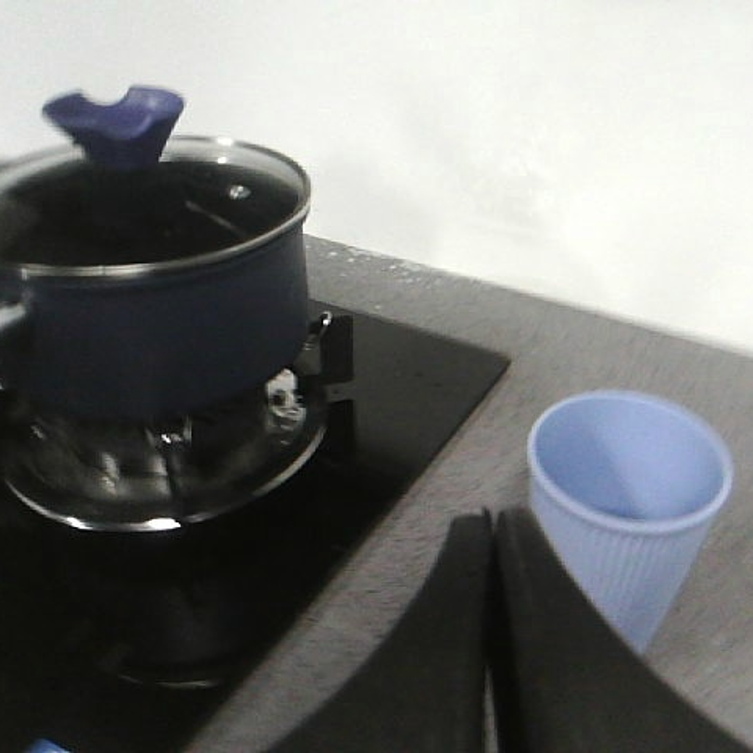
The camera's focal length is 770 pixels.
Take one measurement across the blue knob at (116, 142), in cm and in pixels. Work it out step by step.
True span ≈ 3.5 cm
Opposite edges: (112, 100), (119, 169)
Span in the image = √((119 − 112)² + (169 − 100)²) = 69 px
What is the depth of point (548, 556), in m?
0.101
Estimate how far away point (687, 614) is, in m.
0.395
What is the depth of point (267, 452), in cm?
42.4
